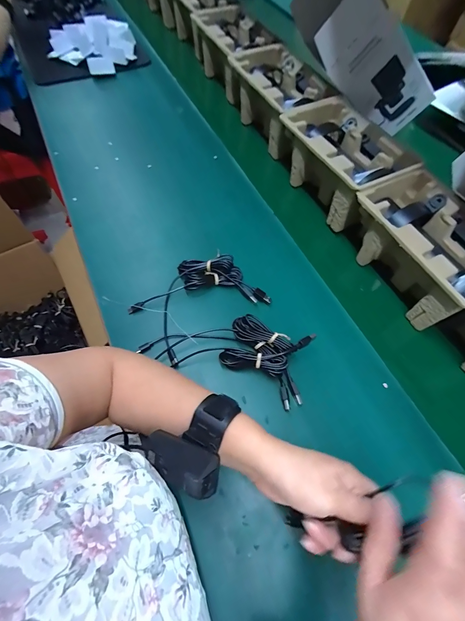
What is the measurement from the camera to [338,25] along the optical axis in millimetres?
468

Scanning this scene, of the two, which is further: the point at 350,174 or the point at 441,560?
the point at 350,174

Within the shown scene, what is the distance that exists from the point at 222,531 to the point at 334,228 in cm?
49.2

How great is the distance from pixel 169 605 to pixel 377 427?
34.6cm

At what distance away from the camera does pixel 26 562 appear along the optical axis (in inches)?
5.37

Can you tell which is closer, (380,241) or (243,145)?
(380,241)

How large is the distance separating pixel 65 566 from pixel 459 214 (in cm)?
58.4

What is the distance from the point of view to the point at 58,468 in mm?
167

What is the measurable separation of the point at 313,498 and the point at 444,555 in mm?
83

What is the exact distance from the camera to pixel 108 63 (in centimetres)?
71.8

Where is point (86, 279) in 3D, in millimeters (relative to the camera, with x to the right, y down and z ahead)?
(-503, -106, 989)

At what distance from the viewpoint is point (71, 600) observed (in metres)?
0.141

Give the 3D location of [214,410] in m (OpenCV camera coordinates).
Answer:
(-0.017, 0.092, 0.265)

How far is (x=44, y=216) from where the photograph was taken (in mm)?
1491

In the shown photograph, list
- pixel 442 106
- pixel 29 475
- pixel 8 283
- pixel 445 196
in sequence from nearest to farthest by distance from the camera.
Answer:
pixel 29 475 < pixel 445 196 < pixel 442 106 < pixel 8 283

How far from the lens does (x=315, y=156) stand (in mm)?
502

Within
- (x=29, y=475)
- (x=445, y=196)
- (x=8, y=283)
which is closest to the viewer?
(x=29, y=475)

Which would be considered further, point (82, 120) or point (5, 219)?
point (5, 219)

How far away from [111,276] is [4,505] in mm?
601

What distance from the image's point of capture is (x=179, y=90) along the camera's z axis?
0.690m

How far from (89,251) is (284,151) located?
1.564 ft

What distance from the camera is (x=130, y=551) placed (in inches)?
6.77

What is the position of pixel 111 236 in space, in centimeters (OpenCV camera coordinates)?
(-26.8, -16.4, 63.8)
